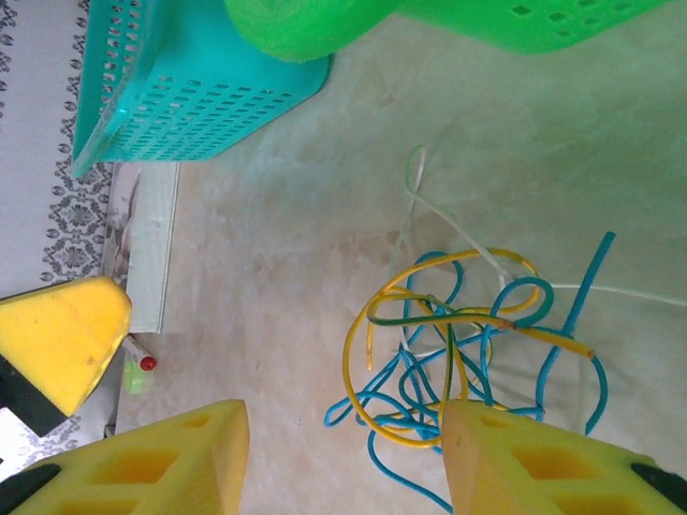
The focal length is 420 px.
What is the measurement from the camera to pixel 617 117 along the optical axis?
0.408 ft

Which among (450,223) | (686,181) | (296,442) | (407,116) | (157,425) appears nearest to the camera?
(157,425)

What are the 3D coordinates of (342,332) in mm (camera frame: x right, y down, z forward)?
(0, 35, 214)

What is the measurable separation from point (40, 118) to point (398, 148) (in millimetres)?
582

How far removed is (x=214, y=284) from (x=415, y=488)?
243mm

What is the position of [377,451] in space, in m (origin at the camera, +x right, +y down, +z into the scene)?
(0.015, 0.084, 0.186)

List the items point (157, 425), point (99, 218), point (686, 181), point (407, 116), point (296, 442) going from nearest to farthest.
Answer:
point (157, 425) < point (686, 181) < point (407, 116) < point (296, 442) < point (99, 218)

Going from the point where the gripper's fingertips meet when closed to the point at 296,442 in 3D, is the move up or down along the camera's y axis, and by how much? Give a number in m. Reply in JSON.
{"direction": "down", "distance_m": 0.066}

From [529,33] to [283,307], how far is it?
192 millimetres

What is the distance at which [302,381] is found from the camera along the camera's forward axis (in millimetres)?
238

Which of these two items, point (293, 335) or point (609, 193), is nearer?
point (609, 193)

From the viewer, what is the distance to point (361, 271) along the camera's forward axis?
208mm

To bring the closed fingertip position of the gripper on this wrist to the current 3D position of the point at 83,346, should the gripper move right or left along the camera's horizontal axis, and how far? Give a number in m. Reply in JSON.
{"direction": "left", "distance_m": 0.106}

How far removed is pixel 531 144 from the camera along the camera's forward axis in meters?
0.145

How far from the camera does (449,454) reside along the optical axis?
0.089m

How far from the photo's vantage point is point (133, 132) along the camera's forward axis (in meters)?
0.267

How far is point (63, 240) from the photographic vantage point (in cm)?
58.3

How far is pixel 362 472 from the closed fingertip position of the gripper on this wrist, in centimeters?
11.6

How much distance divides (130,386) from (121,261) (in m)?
0.156

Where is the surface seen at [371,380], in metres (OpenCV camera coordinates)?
(0.012, 0.052, 0.185)

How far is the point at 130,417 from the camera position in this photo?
20.37 inches

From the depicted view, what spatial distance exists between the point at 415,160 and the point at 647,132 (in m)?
0.088

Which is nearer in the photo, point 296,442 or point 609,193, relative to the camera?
point 609,193

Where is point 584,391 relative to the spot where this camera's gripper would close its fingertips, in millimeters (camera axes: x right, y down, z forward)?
(70, 3, 30)

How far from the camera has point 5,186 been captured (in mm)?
541

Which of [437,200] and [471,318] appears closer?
[471,318]

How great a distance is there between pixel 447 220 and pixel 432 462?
9.5 centimetres
